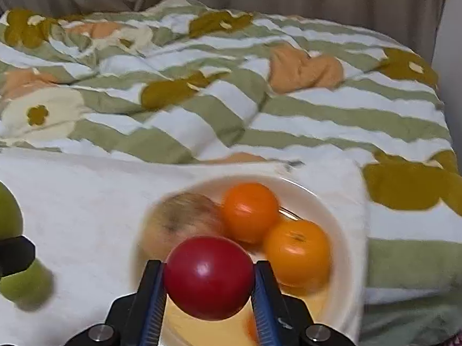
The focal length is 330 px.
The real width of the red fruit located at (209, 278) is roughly 31 millimeters.
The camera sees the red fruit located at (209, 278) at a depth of 104 millimeters.
